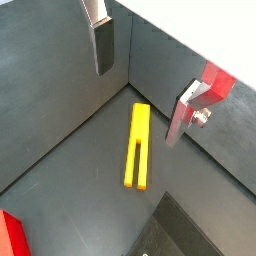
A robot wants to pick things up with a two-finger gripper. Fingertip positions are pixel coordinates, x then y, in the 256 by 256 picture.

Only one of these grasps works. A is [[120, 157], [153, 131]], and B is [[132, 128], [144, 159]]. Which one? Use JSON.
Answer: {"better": "A", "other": "too_narrow"}

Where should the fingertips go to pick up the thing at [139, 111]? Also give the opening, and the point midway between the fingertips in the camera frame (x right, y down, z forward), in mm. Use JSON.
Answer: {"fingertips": [[123, 140], [153, 145]], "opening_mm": 62, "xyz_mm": [28, 22, 331]}

